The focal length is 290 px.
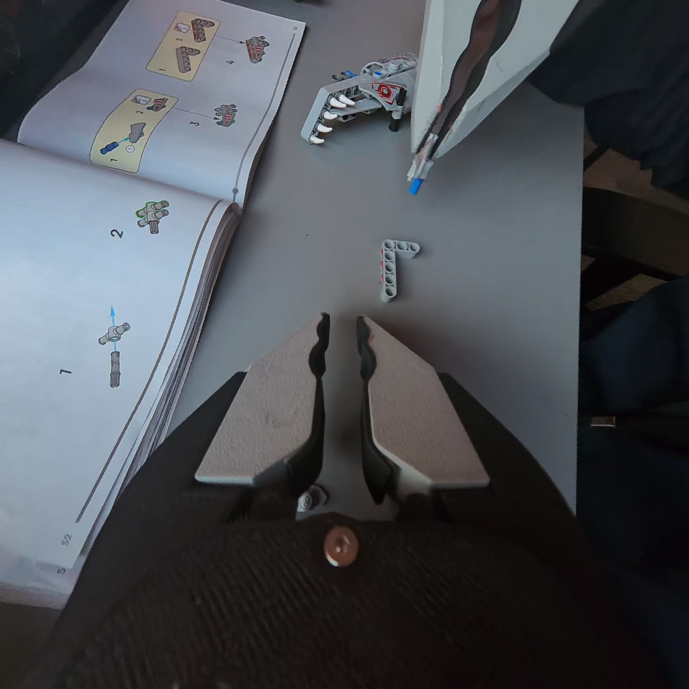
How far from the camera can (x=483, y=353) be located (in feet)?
0.571

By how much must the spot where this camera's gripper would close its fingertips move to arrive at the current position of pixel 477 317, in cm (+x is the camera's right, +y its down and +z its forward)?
(8.3, -0.2, 2.9)

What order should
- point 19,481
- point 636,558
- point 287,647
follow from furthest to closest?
point 636,558
point 19,481
point 287,647

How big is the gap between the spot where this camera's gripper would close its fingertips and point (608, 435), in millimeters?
213

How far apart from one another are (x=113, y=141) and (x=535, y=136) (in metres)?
0.306

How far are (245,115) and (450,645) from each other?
0.265 m

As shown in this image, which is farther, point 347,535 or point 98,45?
point 98,45

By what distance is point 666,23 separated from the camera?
208 millimetres

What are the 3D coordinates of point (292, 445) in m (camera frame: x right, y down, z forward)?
(-0.013, 0.025, 0.071)

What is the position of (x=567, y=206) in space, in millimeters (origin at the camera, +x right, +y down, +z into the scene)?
(171, -105, 221)

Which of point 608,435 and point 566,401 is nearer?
point 566,401

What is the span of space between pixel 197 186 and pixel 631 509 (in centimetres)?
33.0

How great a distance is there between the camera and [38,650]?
109 millimetres

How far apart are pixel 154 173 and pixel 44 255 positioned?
73mm

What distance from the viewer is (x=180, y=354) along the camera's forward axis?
14.1 cm

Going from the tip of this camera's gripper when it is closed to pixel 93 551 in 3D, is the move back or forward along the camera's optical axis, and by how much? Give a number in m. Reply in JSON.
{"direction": "back", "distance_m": 0.100}

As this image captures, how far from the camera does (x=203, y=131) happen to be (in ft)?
0.598

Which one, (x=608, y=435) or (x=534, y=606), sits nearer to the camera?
(x=534, y=606)

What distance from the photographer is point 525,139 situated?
236mm

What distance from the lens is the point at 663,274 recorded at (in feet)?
1.077

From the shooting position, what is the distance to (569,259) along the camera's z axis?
206 mm

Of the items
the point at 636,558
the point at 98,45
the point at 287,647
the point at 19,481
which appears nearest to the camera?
the point at 287,647

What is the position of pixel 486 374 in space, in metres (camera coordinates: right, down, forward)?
(0.084, 0.018, 0.170)

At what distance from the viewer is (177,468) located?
0.066m

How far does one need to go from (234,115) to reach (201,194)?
0.080m

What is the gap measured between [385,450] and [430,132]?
0.161 m

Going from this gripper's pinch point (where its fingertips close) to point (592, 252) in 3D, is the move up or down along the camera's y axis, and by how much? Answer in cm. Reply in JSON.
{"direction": "up", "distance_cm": 8.8}
